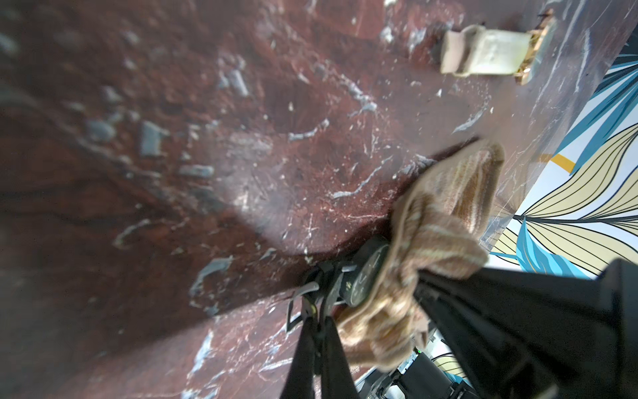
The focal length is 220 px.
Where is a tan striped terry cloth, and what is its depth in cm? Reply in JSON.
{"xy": [448, 231], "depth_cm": 12.0}
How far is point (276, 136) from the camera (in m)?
0.068
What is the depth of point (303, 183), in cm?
8.3
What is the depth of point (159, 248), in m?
0.062
